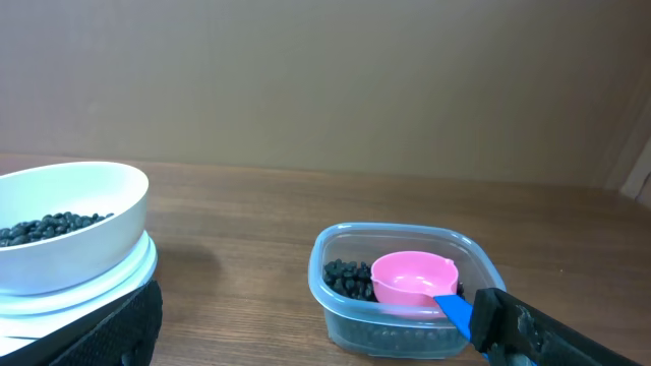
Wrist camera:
In the pointing direction, the distance still to close between the jaws and the pink scoop seen at (414, 276) is 18 cm.
The white bowl seen at (89, 187) lies ahead of the gripper tips, along the gripper axis, by 27 cm.
To line the gripper up with the pink scoop seen at (414, 276), it needs to move 9 cm right.
The TCP must translate sideways to align with the white bowl seen at (89, 187), by 27 cm left.
